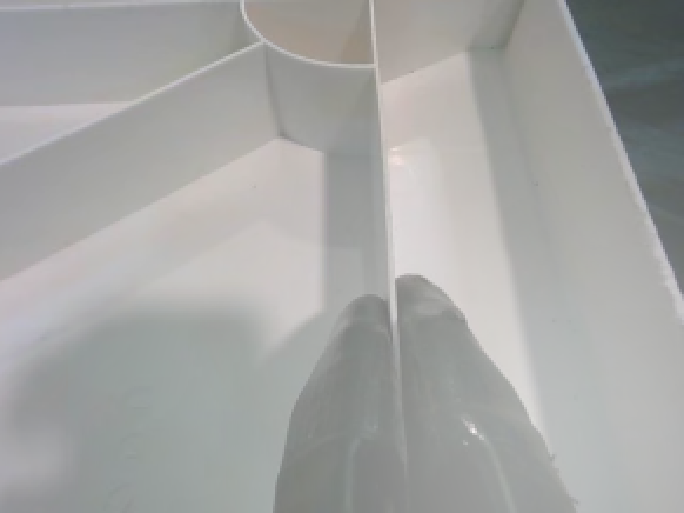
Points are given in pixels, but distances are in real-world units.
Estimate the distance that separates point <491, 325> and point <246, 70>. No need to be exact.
about 11 cm
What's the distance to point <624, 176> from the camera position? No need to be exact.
about 10 cm
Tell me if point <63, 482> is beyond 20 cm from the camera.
no
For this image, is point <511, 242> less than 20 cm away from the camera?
yes
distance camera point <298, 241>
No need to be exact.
about 14 cm
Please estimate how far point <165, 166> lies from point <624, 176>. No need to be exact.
about 13 cm
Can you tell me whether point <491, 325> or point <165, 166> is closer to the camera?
point <491, 325>
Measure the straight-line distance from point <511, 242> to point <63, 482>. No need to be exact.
about 14 cm
